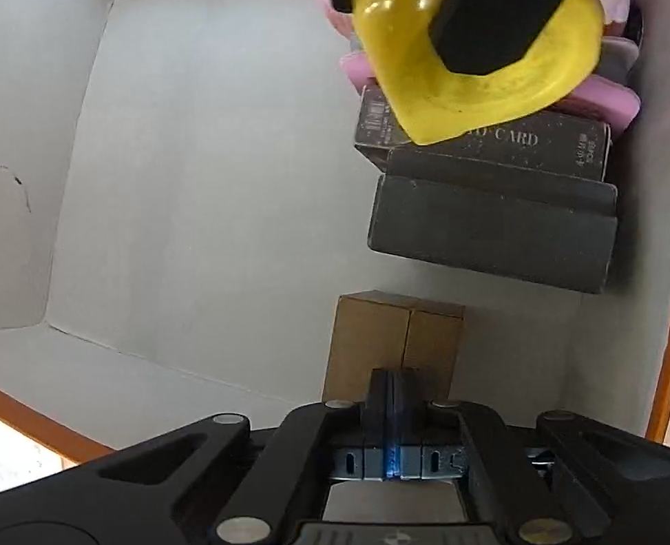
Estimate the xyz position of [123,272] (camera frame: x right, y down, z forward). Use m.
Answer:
(-0.103, 0.001, 0.235)

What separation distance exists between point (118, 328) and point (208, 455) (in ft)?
0.572

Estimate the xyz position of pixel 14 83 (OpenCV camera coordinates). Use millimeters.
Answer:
(-164, -92, 210)

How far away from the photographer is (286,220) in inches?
8.36

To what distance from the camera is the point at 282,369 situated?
212 mm

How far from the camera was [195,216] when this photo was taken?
0.224m

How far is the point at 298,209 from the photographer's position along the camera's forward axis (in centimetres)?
21.1

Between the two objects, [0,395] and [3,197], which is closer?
[0,395]

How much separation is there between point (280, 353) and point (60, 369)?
0.101 metres

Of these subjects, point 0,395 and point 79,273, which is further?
point 79,273

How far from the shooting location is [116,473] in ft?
0.247

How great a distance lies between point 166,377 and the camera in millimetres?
218

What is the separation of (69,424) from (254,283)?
0.096 metres

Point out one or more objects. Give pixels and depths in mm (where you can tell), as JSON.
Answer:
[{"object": "dark card box", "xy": [531, 150]}, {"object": "small brown carton", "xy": [394, 331], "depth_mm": 144}, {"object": "dark grey case", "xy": [490, 229]}]

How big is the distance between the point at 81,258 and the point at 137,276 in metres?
0.039

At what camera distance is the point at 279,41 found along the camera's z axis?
8.44 inches

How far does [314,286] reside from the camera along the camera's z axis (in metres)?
0.209

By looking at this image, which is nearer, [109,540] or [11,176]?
[109,540]
